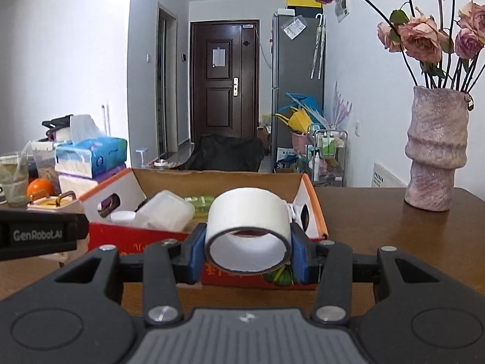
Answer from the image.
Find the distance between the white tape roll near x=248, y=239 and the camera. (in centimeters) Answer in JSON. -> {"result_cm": 14.5}
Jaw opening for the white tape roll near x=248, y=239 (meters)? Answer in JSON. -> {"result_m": 0.036}
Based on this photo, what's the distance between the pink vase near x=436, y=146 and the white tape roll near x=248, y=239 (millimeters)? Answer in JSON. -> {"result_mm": 458}
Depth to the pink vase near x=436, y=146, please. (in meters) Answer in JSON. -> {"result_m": 0.442}
